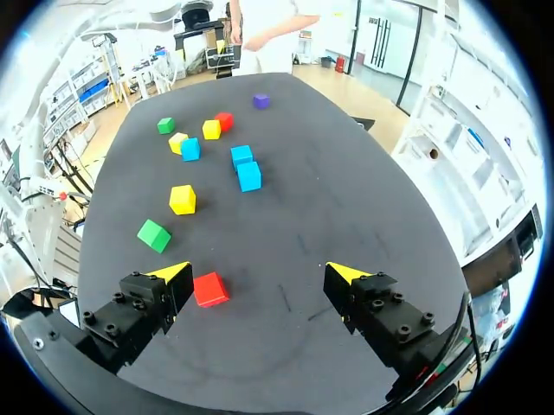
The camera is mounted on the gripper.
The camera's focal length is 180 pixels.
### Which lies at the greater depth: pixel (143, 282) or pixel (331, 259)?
pixel (331, 259)

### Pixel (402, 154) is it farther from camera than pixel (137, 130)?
yes

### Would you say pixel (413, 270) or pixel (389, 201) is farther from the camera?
pixel (389, 201)

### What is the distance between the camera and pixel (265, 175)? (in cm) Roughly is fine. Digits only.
30

